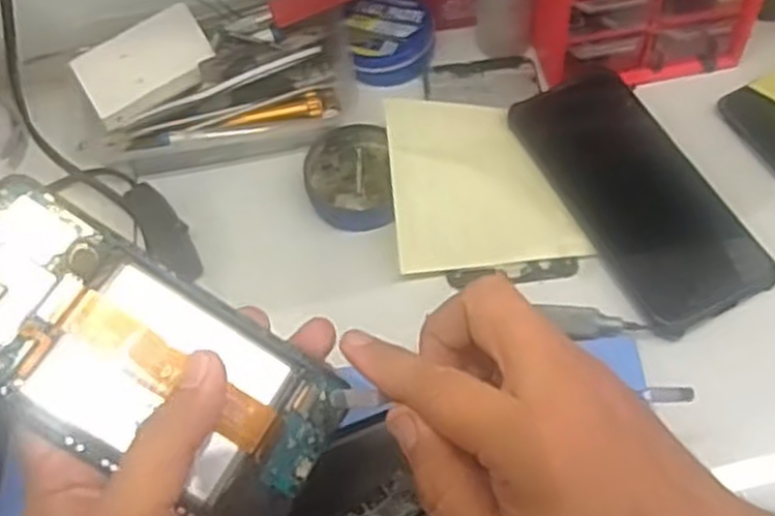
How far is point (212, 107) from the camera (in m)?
0.49
